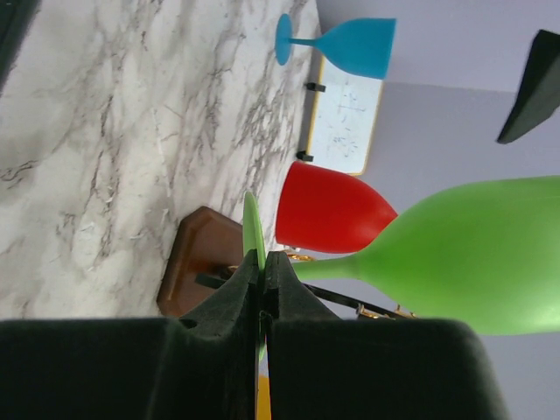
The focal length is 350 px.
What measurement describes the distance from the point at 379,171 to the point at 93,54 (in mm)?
753

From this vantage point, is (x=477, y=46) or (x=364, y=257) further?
(x=477, y=46)

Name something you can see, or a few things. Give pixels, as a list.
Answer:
- blue glass [350, 45]

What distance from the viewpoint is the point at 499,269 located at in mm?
143

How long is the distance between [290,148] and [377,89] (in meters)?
0.292

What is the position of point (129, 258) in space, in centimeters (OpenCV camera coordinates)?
(-13.5, 4.2, 30.6)

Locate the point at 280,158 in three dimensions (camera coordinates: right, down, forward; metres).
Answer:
(-0.002, -0.100, 0.656)

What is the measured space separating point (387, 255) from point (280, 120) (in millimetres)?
488

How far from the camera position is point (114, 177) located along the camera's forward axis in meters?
0.268

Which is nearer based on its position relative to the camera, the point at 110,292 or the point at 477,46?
the point at 110,292

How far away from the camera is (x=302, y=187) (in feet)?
0.992

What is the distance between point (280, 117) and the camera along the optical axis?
605 mm

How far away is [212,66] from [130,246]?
0.205 m

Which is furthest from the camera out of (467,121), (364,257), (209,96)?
(467,121)

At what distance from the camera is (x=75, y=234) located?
0.801 feet

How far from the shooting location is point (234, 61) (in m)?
0.409

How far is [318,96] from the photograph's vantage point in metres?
0.716

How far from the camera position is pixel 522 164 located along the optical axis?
78.5cm
